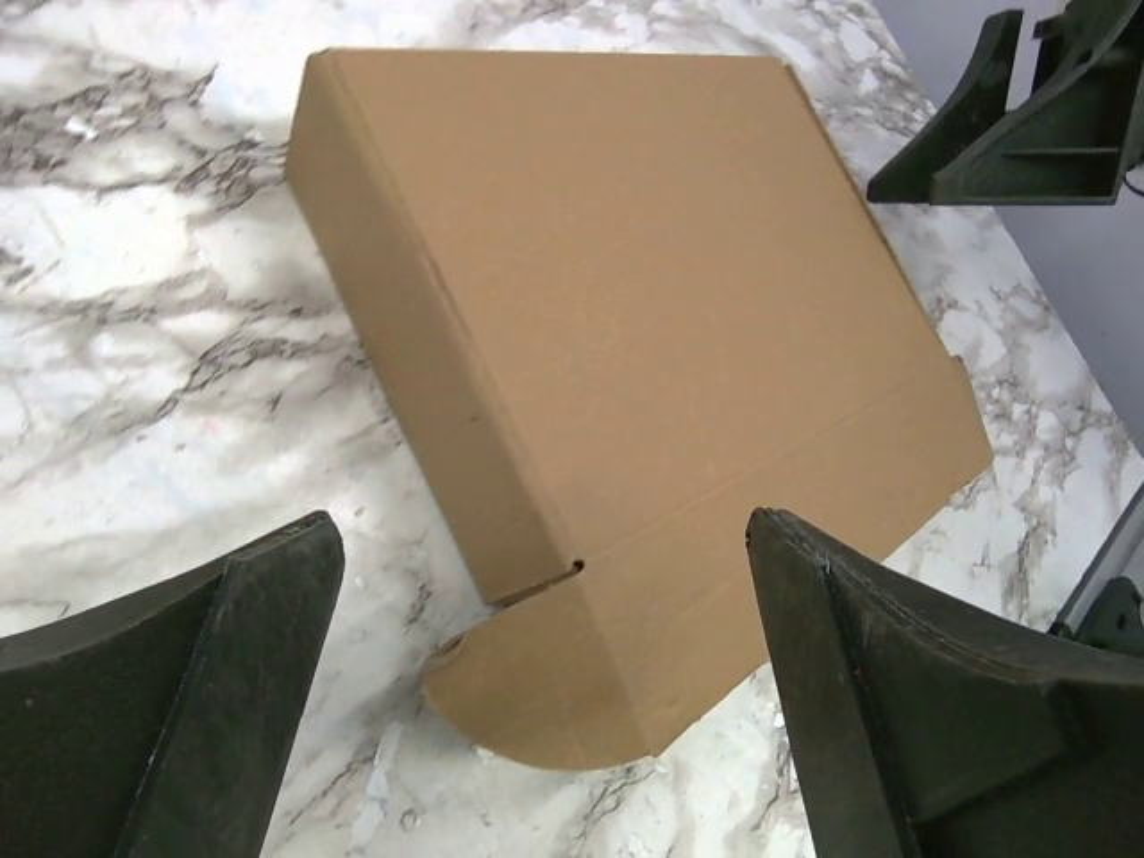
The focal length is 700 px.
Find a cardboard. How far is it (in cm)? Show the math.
Position in the image: (637, 313)
Edge pixels: (569, 56), (738, 681)
Size in the image = sqrt((738 - 569)^2 + (681 - 56)^2) = 647 px
Physical size ≈ 24.2 cm
Depth = focal length * physical size / size in the image = 700 * 24.2 / 647 = 26.2 cm
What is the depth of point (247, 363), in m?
0.236
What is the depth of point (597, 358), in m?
0.233
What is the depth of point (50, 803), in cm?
6.7
